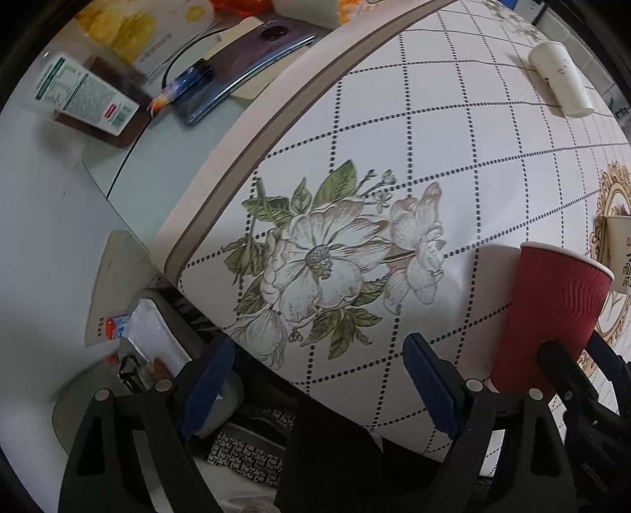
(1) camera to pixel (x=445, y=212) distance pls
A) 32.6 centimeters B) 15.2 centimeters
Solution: B
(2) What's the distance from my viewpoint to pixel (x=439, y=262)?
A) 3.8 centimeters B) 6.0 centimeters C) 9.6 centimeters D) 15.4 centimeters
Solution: D
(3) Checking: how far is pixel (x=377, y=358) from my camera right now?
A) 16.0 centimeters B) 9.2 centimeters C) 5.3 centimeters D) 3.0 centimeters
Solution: A
